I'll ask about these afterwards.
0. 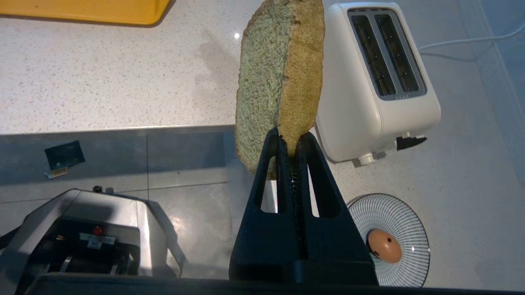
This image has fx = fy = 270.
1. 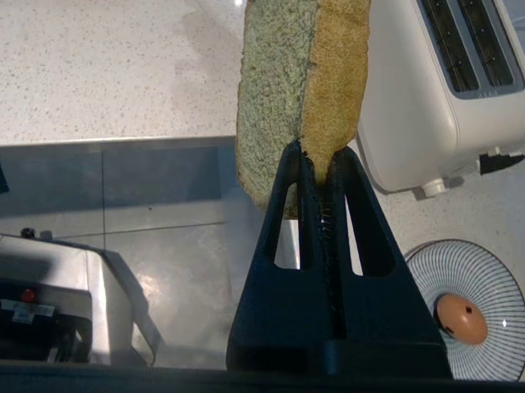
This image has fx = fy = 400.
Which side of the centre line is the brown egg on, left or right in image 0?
right
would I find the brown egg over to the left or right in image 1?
right
